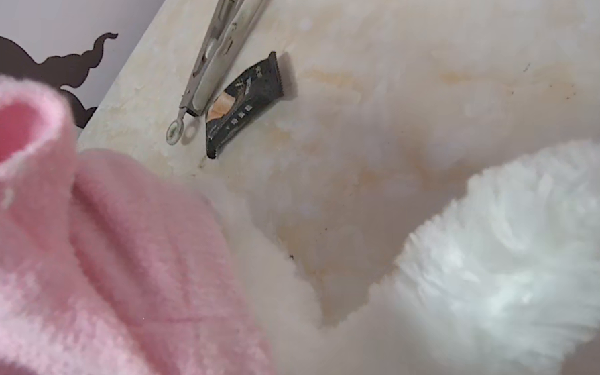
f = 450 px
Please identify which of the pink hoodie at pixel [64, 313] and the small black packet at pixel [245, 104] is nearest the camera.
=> The pink hoodie.
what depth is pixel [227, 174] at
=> Somewhere near 35.4 centimeters.
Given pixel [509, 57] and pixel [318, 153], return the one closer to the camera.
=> Going with pixel [509, 57].
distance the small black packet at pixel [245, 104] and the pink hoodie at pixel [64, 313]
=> Approximately 28.5 centimeters.
